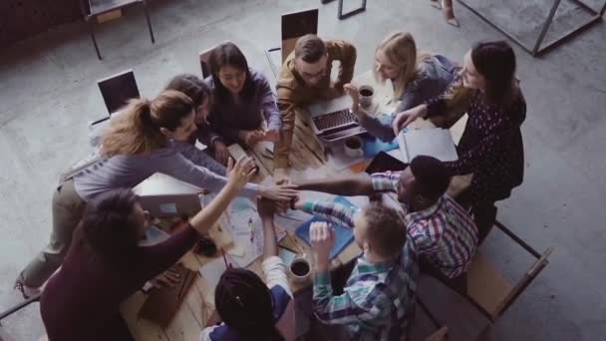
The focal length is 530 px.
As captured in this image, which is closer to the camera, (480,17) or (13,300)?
(13,300)

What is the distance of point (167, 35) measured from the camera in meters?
4.29

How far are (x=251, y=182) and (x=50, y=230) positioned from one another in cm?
150

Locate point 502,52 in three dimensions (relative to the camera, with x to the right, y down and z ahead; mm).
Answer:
(837, -494, 2219)

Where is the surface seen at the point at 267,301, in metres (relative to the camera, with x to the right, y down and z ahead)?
(-0.11, 0.41, 1.65)

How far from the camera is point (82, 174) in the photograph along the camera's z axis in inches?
91.7

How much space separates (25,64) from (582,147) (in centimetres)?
411

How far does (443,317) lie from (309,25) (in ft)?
5.70

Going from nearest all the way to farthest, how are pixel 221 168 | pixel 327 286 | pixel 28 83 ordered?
pixel 327 286 → pixel 221 168 → pixel 28 83

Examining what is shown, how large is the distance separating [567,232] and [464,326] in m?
1.31

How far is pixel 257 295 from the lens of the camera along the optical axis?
5.32 ft

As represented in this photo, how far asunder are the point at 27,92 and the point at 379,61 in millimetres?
2647

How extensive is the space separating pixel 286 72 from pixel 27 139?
6.57ft

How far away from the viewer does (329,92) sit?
9.11ft

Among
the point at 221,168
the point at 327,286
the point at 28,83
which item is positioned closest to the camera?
the point at 327,286

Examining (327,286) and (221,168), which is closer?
(327,286)

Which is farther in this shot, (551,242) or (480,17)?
(480,17)

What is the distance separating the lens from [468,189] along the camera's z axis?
251 cm

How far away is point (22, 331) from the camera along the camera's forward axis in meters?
2.76

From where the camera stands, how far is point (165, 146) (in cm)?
230

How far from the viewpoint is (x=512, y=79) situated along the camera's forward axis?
7.43 ft

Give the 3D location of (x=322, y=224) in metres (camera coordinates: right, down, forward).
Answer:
(0.08, 0.22, 2.10)

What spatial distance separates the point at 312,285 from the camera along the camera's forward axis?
210cm
